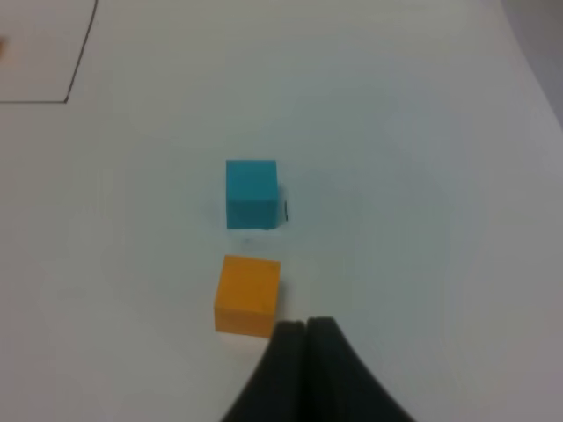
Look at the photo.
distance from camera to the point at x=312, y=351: 10.1 cm.
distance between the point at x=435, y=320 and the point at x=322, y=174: 16.0 cm.
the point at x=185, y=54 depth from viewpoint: 56.4 cm.
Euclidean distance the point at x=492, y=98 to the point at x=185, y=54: 32.2 cm.
